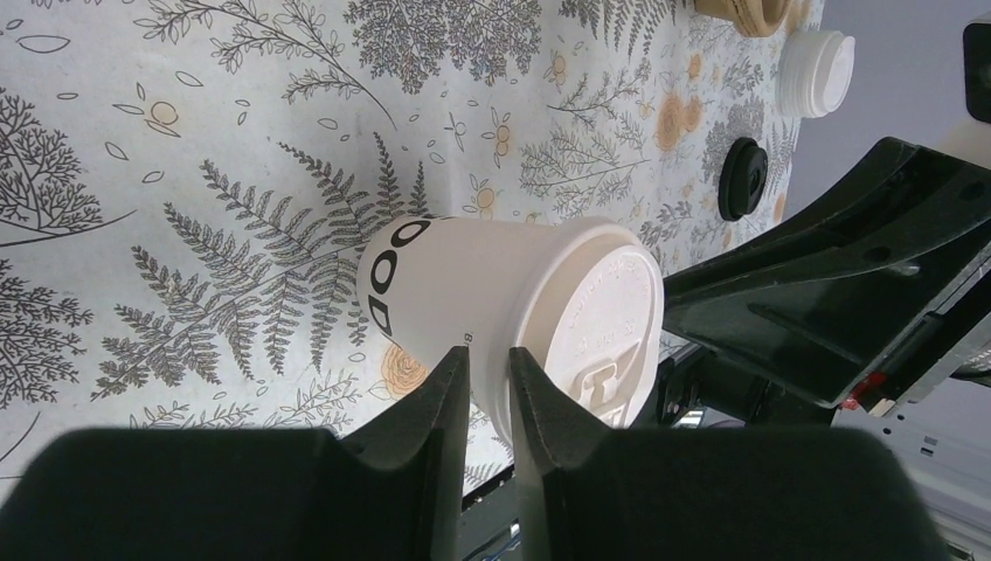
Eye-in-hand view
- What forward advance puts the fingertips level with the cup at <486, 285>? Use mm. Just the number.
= 28
